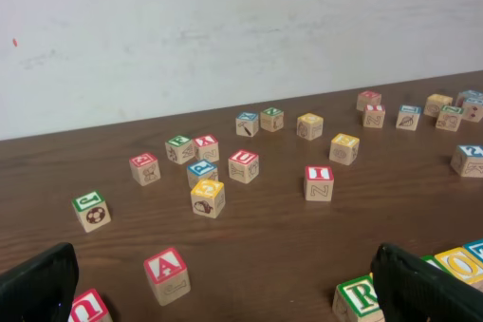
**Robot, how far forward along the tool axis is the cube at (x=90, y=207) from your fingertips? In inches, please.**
8.2 in along the approach axis.

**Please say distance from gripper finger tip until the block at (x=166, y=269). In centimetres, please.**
18.4 cm away.

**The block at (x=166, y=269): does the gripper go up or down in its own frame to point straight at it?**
Shift down.

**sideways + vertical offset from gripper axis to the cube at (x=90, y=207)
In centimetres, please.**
Move 14.7 cm left and 13.4 cm down.

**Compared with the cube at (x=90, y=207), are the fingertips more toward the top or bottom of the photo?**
The fingertips are closer to the bottom edge than the cube at (x=90, y=207).

